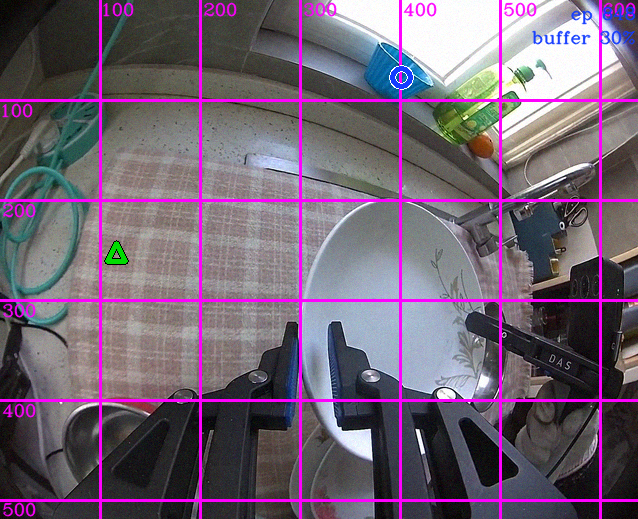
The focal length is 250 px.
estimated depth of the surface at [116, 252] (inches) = 5.9
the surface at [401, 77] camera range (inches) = 10.0
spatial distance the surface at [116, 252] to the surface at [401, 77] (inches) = 15.5
